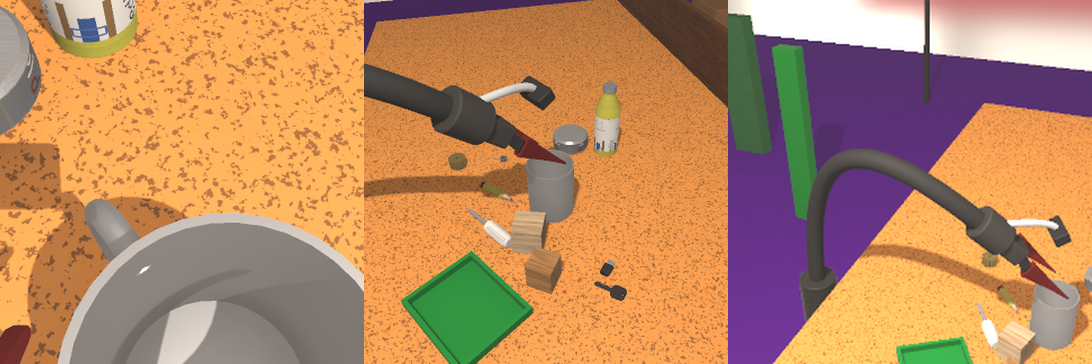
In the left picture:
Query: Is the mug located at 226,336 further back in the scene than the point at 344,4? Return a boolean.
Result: False
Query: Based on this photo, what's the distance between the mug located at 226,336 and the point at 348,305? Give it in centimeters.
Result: 9.9 cm.
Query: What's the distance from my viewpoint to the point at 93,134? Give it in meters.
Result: 0.291 m.
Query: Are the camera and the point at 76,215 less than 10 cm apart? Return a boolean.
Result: False
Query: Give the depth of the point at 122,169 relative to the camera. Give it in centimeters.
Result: 28.1 cm.
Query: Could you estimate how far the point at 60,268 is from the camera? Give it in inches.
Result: 10.2 in.
